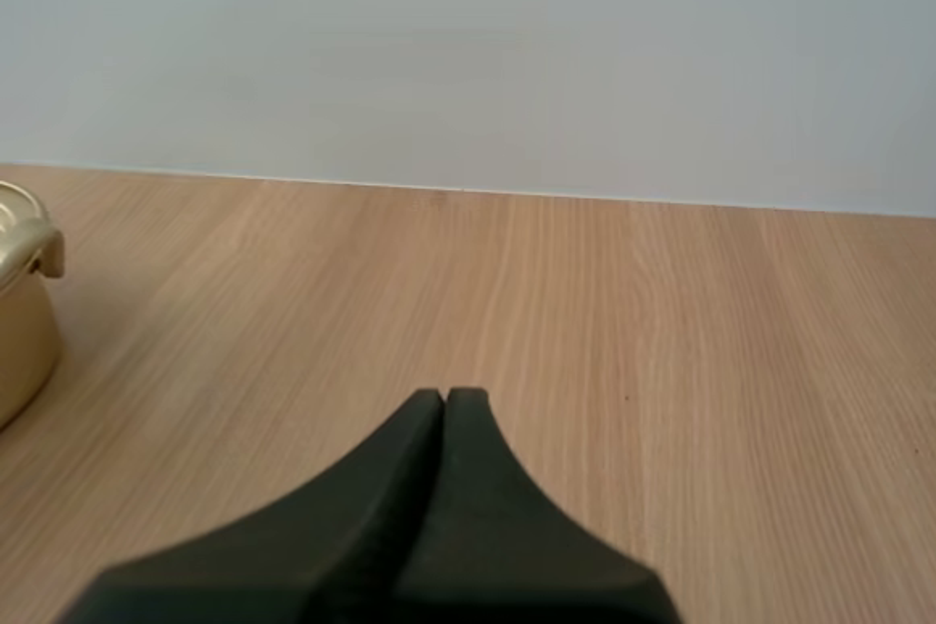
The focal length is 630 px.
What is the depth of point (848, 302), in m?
0.34
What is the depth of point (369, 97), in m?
0.41
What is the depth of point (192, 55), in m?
0.41
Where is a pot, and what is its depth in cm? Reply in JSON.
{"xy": [18, 312], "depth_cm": 25.2}
